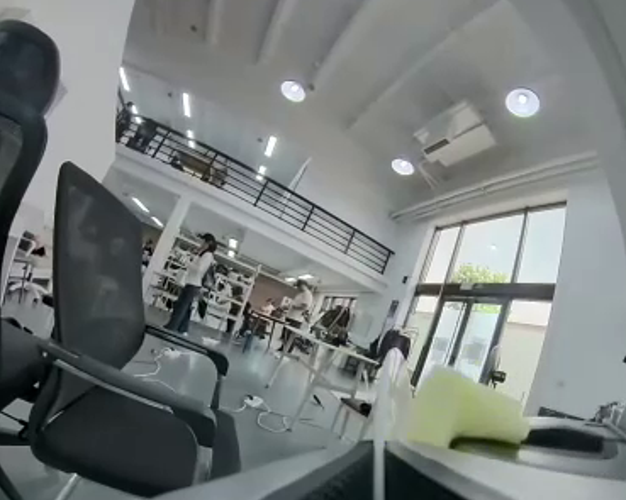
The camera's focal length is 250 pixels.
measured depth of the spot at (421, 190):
665 centimeters.
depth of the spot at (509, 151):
438 centimeters.
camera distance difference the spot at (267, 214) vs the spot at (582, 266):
343 centimeters.
